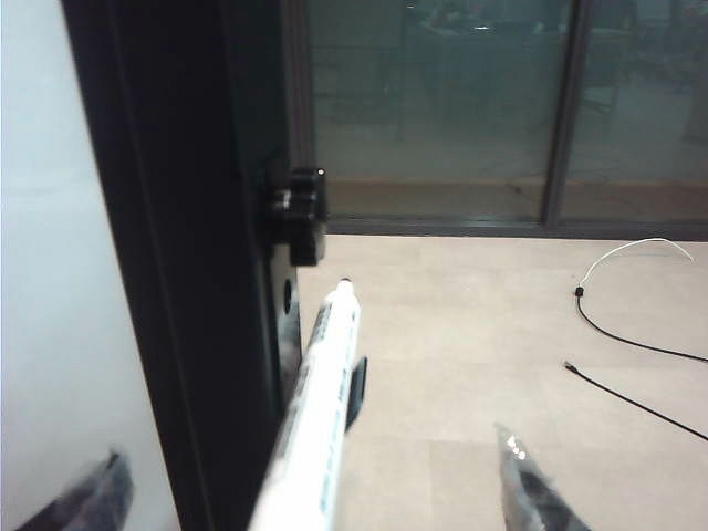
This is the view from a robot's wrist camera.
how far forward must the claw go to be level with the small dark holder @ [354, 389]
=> Approximately 3.7 centimeters.
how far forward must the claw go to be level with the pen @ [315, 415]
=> Approximately 2.1 centimeters.
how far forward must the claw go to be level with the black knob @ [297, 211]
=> Approximately 3.5 centimeters.
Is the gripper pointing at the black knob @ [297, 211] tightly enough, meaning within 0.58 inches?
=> No.
